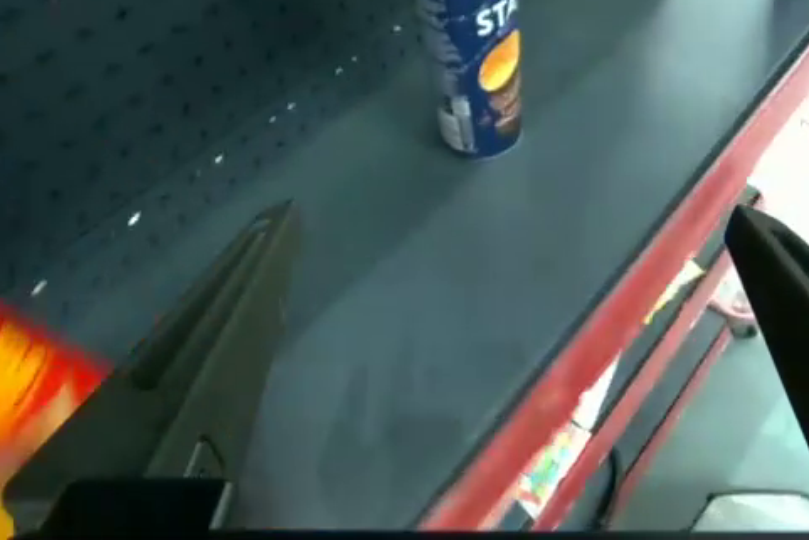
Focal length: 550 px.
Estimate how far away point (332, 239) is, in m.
0.43
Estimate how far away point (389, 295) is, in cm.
39.0
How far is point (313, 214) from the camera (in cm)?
44.6
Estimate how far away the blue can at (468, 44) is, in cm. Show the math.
True span ≈ 6.3 cm
Edges: (428, 47), (520, 42)
Span in the image = √((520 − 428)² + (47 − 42)²) = 92 px
Depth = focal length × true span / span in the image = 550 × 6.3 / 92 = 37.7 cm
